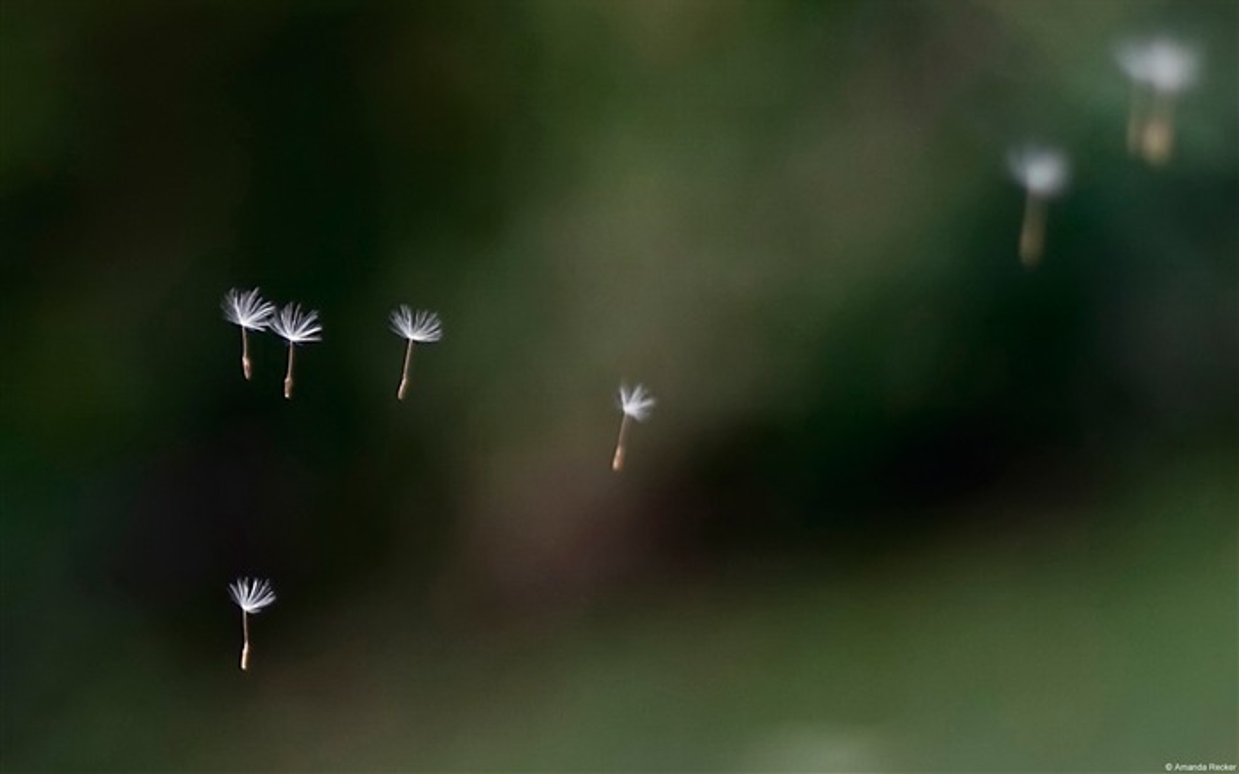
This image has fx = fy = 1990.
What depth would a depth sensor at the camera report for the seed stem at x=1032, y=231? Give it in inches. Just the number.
8.9
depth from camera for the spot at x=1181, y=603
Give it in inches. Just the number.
9.0
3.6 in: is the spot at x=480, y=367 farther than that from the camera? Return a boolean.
true
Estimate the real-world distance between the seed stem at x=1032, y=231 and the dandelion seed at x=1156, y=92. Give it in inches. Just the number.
0.8
